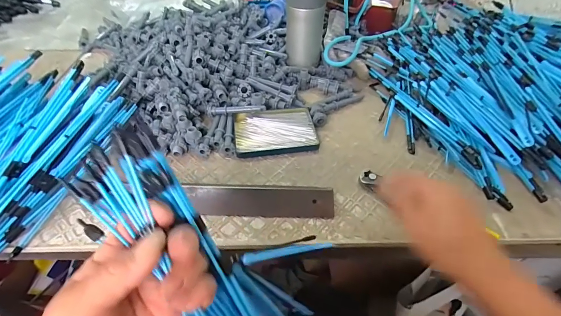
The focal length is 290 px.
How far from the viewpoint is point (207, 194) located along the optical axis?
1.220 feet

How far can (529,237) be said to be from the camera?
350 millimetres

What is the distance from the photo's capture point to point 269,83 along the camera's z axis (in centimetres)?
52.3

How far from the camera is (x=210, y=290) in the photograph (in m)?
0.195

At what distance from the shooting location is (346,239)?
1.148 ft

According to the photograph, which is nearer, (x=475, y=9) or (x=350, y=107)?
(x=350, y=107)

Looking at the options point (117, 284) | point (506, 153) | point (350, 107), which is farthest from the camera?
point (350, 107)

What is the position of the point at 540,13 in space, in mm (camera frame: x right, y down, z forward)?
(554, -308, 627)

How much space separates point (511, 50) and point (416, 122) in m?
0.177

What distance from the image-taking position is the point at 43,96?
1.438ft

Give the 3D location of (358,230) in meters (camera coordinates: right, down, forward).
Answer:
(0.094, 0.088, 0.357)

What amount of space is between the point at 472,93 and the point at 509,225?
0.203 metres

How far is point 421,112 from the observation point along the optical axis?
0.473 metres

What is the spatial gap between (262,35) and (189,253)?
0.526 meters

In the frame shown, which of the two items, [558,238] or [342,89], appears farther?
[342,89]

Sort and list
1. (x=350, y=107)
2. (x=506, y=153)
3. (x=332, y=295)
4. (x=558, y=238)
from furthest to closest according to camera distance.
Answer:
(x=332, y=295) > (x=350, y=107) > (x=506, y=153) > (x=558, y=238)

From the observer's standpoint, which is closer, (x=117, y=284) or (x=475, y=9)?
(x=117, y=284)

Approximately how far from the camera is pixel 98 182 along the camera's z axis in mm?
195

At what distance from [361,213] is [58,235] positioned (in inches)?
14.65

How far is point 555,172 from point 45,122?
689 mm

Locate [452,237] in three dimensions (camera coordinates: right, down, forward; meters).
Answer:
(0.141, 0.064, 0.240)

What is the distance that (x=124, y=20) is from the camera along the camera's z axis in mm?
708

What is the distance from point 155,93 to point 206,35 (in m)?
0.158
